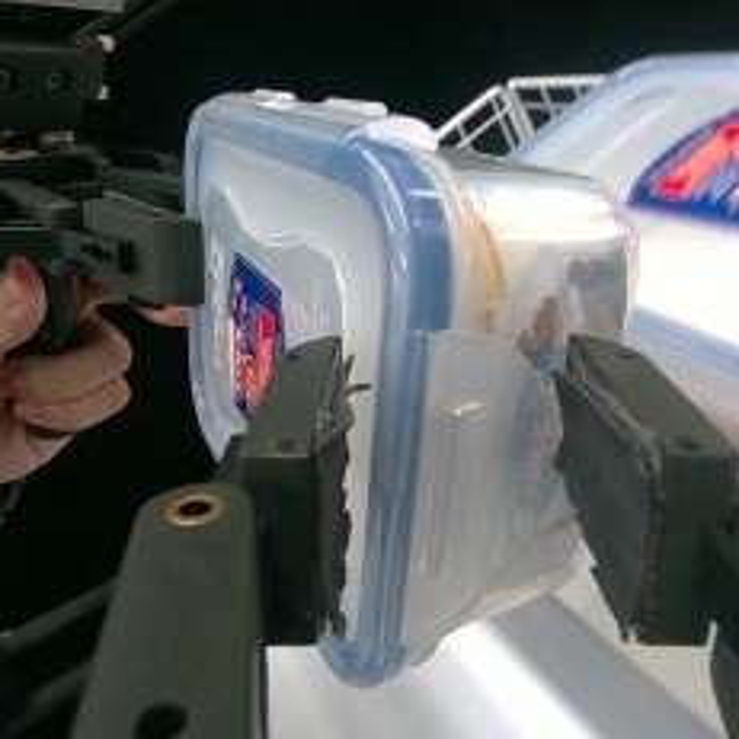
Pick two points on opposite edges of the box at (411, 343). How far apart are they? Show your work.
True size ≈ 8.9 cm
Endpoints: (411, 119), (411, 663)
Size in the image = 663 - 119 = 544 px
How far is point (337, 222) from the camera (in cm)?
10.9
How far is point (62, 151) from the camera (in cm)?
24.2
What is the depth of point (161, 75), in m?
1.117
